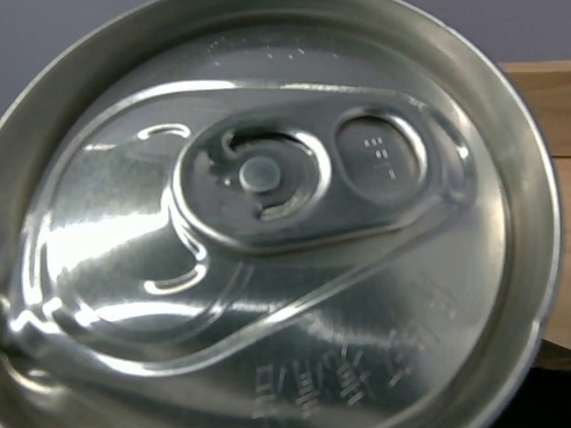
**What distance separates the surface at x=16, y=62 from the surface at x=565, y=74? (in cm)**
55.0 centimetres

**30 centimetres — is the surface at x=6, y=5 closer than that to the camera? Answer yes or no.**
No

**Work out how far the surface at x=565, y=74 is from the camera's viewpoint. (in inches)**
8.5 inches

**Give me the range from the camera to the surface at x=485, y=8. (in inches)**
12.9 inches

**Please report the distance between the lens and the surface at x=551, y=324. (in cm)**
17.9 centimetres

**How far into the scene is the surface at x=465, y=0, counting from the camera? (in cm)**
32.9 centimetres

